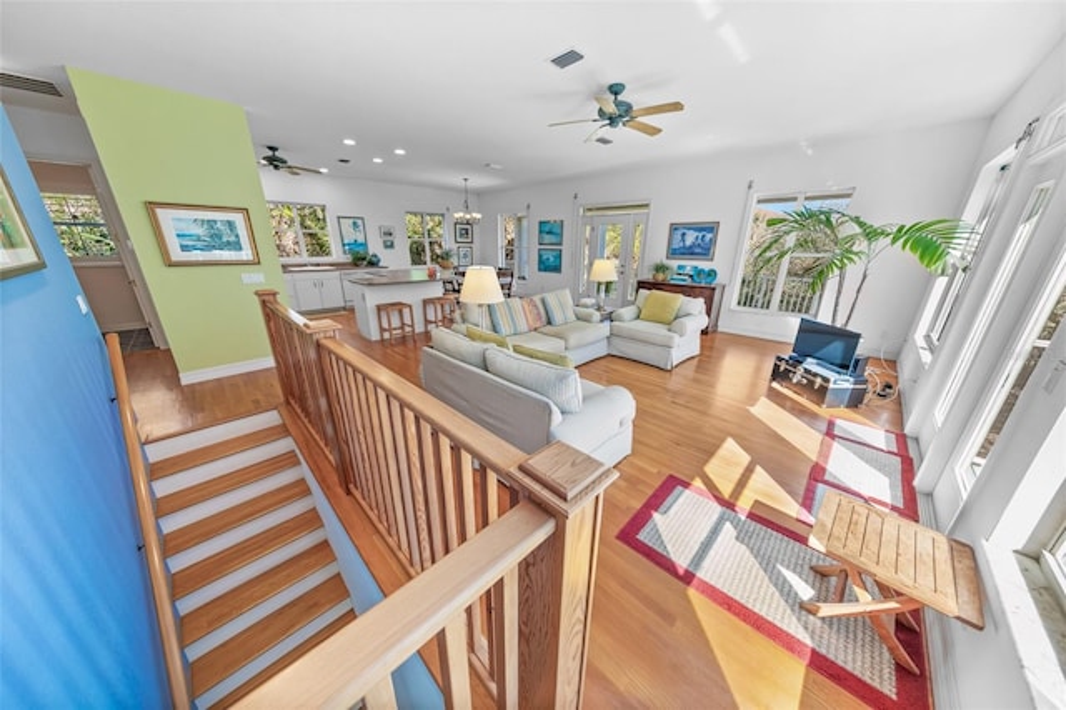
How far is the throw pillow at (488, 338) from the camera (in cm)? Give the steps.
Endpoints: (465, 330), (511, 345)
Physical span ≈ 38.1 cm
Apparent span = √((511 − 465)² + (345 − 330)²) = 48 px
Focal length ≈ 340 px
Depth = focal length × physical span / apparent span = 340 × 38.1 / 48 = 269.9 cm
